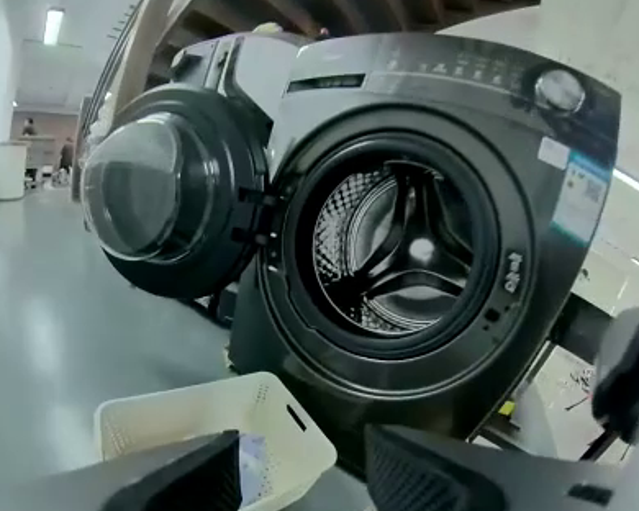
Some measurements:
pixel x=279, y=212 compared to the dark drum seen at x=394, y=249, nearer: Pixel x=279, y=212
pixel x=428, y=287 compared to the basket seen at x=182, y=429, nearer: The basket seen at x=182, y=429
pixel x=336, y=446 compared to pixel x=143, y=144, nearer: Pixel x=143, y=144
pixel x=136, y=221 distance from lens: 41 cm
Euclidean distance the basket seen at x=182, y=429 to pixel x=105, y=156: 61 cm
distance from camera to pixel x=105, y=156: 40 cm
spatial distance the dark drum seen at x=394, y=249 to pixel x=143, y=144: 75 cm
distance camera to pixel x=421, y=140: 36 cm
